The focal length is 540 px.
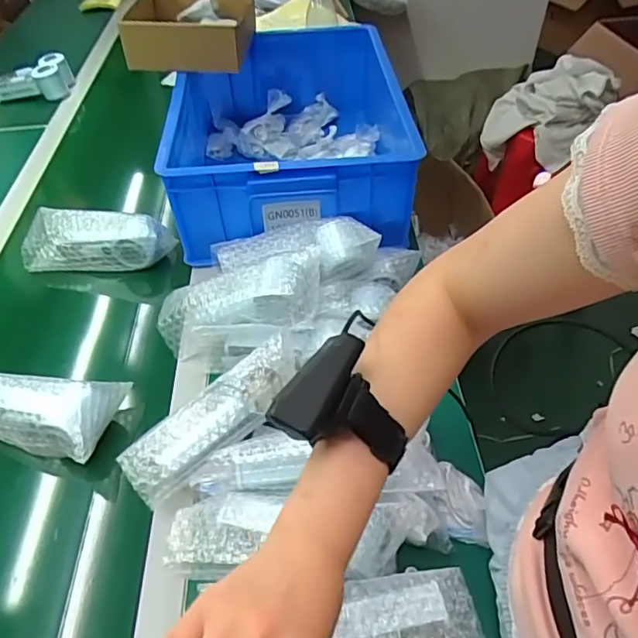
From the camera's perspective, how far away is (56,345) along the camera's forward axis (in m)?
1.864

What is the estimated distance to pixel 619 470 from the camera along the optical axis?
9.43 inches

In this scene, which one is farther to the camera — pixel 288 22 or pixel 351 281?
pixel 288 22

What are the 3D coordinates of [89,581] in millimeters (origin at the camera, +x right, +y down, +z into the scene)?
(-214, 244, 503)

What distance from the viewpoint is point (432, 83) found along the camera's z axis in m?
1.863

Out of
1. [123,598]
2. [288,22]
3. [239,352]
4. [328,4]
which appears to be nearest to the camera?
[123,598]

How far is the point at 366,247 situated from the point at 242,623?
0.456m

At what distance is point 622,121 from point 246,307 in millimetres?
441

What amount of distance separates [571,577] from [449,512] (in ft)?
0.728

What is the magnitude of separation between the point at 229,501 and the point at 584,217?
388 millimetres

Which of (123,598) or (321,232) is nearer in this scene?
(123,598)

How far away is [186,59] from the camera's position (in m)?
0.838

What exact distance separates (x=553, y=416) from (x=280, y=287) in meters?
0.379

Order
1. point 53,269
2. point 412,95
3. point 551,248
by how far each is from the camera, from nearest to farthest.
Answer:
point 551,248 < point 53,269 < point 412,95

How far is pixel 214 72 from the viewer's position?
0.865 meters

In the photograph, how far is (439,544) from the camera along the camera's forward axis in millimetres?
493

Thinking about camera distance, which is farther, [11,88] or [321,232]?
[11,88]

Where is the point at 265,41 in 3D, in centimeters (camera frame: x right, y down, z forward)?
(-9.3, -48.9, 95.0)

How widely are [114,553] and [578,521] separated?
401 mm

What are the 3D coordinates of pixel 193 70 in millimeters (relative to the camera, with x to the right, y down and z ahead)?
(-200, -397, 861)

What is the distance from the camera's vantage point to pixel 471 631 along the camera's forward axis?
0.395 m

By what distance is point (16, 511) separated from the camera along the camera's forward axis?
88.6 centimetres

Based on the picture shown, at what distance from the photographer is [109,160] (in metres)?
1.449
